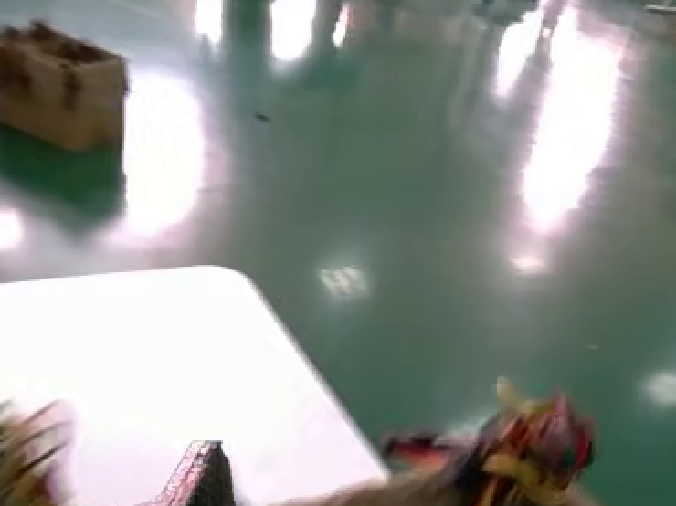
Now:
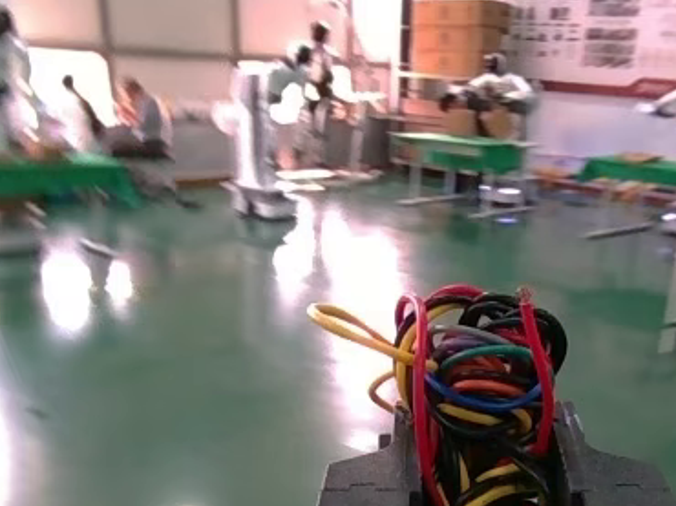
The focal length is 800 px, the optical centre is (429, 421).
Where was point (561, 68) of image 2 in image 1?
out of view
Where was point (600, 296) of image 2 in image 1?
out of view
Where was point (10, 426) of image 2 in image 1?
[235, 124]
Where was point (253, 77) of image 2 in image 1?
out of view
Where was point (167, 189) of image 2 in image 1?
out of view
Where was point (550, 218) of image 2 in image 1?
out of view
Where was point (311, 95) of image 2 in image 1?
out of view
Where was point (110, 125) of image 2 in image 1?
out of view
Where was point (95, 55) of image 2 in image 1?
out of view
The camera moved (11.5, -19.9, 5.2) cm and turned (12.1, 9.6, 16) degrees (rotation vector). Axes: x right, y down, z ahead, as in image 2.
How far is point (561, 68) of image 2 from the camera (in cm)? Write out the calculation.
Same point in image 1: out of view, so can't triangulate
Depth ≈ 785.5 cm
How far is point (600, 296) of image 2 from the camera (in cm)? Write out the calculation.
Same point in image 1: out of view, so can't triangulate
Depth ≈ 507.2 cm
